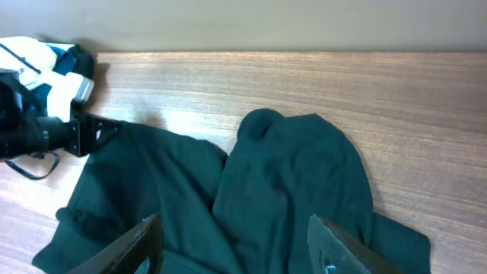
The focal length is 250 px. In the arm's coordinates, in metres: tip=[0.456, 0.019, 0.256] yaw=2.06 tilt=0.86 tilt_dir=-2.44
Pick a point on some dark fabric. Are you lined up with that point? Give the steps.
Dark fabric: at (236, 202)
Going straight down, the gripper lands at: (288, 238)
Error right in the picture ~ -0.071 m
Error up in the picture ~ 0.049 m
Picture right, in the arm's axes = (cos(yaw), sin(yaw)) = (cos(2.06), sin(2.06)) = (-0.470, 0.883)
Picture up, in the arm's axes = (-sin(yaw), cos(yaw)) = (-0.883, -0.470)
Move = error right * picture right + error up * picture up = -0.071 * (-0.470, 0.883) + 0.049 * (-0.883, -0.470) = (-0.010, -0.086) m
Goal = tip + move = (0.456, 0.019) + (-0.010, -0.086) = (0.446, -0.067) m
Length of the move = sqrt((-0.010)**2 + (-0.086)**2) = 0.087 m
Lined up (within 0.02 m)? 0.087 >= 0.02, so no
